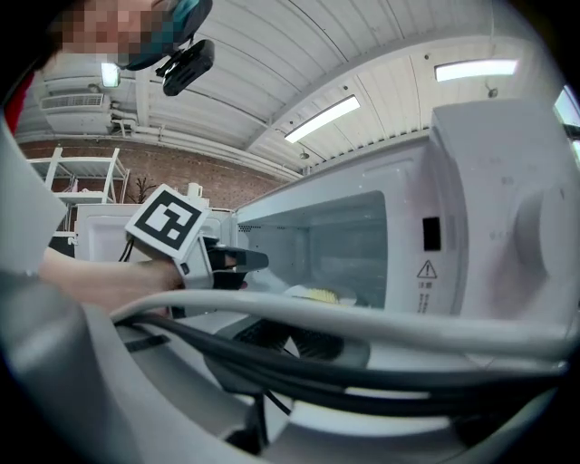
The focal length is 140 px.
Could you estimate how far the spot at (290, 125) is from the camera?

~1.85 m

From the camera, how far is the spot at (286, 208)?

~0.16 m

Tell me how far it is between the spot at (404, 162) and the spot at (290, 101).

~2.07 m

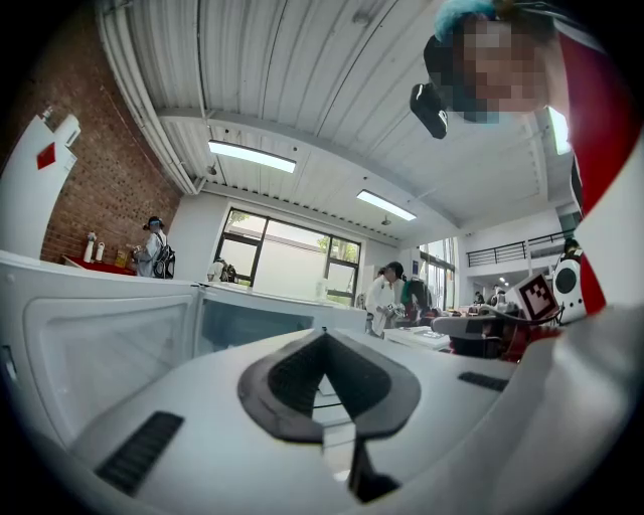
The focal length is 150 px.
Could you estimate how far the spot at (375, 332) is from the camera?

~1.46 m

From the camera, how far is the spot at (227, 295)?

~0.29 m

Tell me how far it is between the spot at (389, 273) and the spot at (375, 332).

~0.68 m

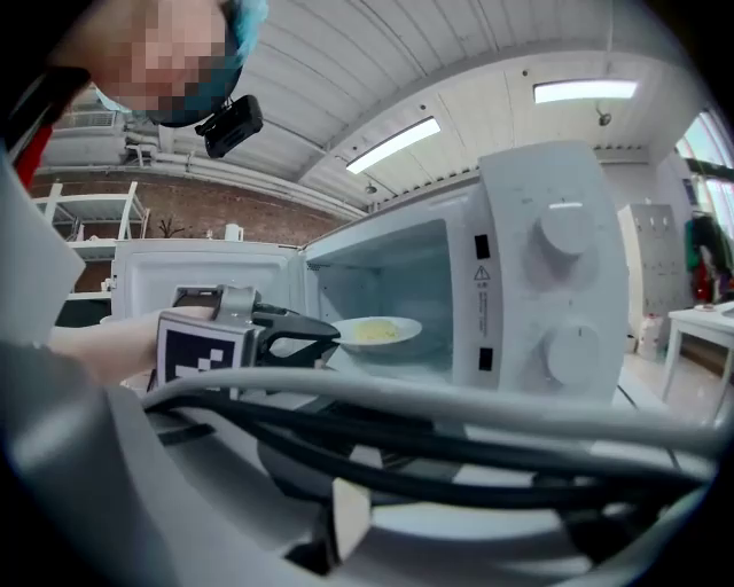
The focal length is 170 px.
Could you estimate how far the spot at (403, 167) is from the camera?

~2.20 m

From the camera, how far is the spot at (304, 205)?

~2.52 m

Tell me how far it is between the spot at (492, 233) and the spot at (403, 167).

~2.76 m

